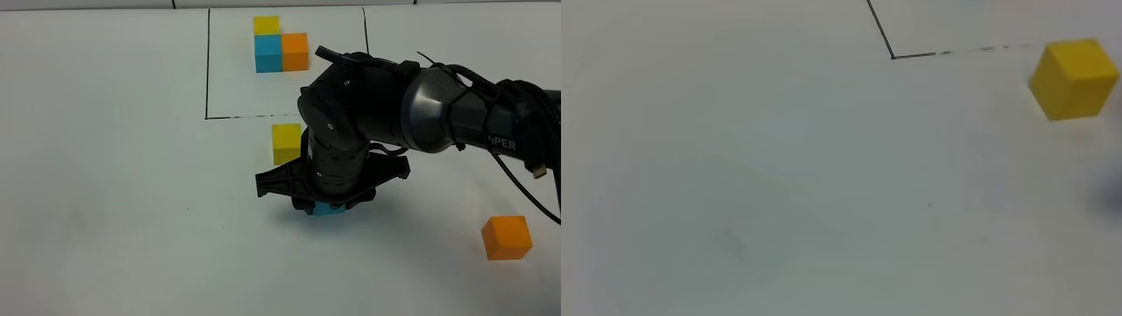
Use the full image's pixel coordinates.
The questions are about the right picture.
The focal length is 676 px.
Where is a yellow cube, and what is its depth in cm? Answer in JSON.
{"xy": [1074, 80], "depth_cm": 44.9}
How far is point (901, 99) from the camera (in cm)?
48.6
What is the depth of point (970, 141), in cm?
46.4
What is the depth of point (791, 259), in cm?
40.9
